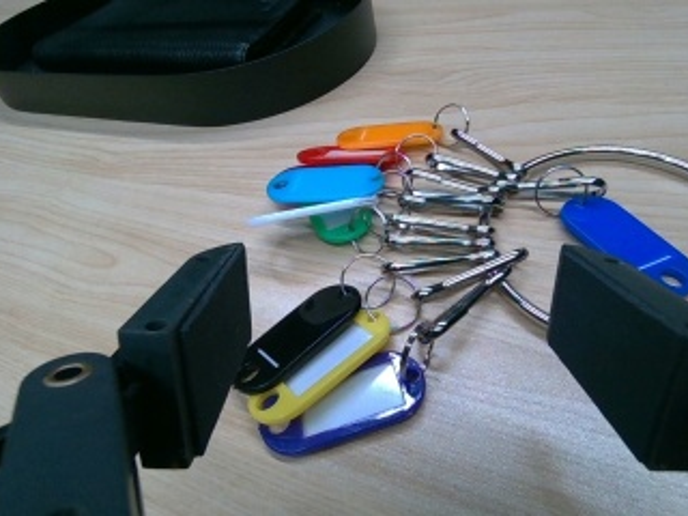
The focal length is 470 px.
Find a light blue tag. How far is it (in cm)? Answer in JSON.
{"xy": [325, 185], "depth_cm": 18.1}
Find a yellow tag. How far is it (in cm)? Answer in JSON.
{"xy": [323, 366], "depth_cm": 13.3}
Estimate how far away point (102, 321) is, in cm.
16.9
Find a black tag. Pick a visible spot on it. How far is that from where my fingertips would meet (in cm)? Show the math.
Where the fingertips would meet: pixel (399, 293), depth ~ 11.2 cm
Black tag: pixel (297, 334), depth ~ 14.3 cm
Ahead = object depth - fingertip depth = 14.3 - 11.2 = 3.1 cm
Right of the fingertips ~ -2.8 cm
Down from the fingertips ~ 1.5 cm
Distance = sqrt(ahead**2 + right**2 + down**2) = sqrt(3.1**2 + (-2.8)**2 + 1.5**2) = 4.4 cm
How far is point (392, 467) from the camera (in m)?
0.119
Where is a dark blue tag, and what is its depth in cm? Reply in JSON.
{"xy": [355, 407], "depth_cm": 12.8}
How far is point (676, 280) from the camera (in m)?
0.139
